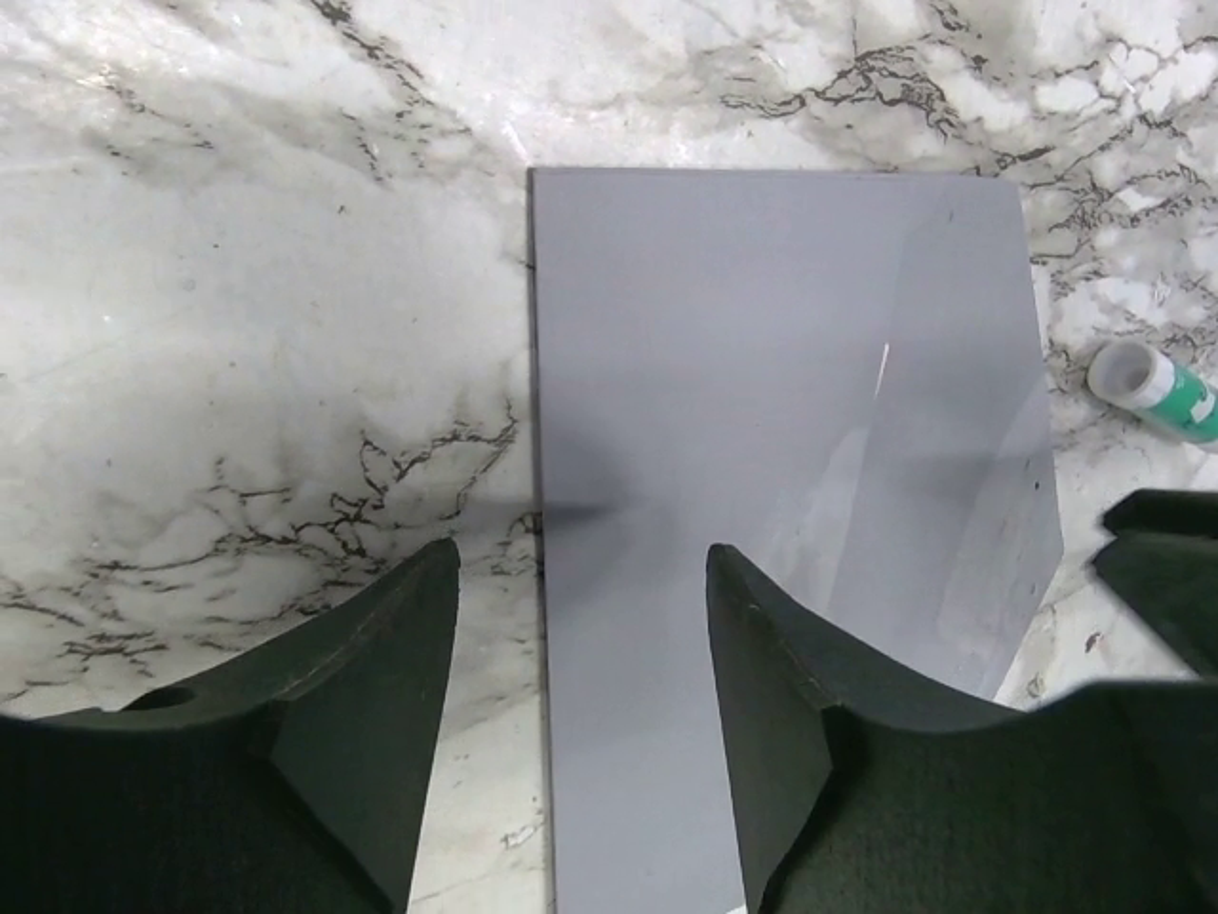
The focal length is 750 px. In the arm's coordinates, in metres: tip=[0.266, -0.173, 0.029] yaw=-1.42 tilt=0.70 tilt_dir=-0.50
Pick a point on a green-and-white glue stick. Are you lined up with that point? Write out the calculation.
Green-and-white glue stick: at (1131, 376)
Spot straight below the gripper: (549, 530)
Gap right in the image ≈ 0.184 m
Gap up in the image ≈ 0.019 m
Image right, in the arm's axes = (cos(yaw), sin(yaw)) = (cos(-1.42), sin(-1.42)) = (0.150, -0.989)
Image up, in the arm's axes = (-sin(yaw), cos(yaw)) = (0.989, 0.150)
Move = gap right · image right + gap up · image up = 0.184 · (0.150, -0.989) + 0.019 · (0.989, 0.150) = (0.046, -0.179) m
Target = tip + move = (0.266, -0.173) + (0.046, -0.179) = (0.312, -0.352) m
Length of the move = √(0.046² + (-0.179)²) = 0.185 m
Lined up (within 0.02 m)? 0.185 ≥ 0.02, so no
